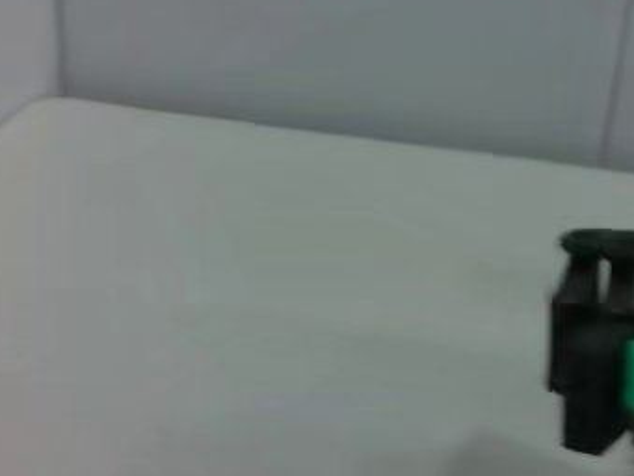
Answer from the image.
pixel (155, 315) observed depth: 54.2 cm
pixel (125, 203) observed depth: 64.5 cm
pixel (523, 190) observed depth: 71.3 cm
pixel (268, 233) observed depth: 62.8 cm
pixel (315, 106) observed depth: 76.1 cm
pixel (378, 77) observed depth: 74.5 cm
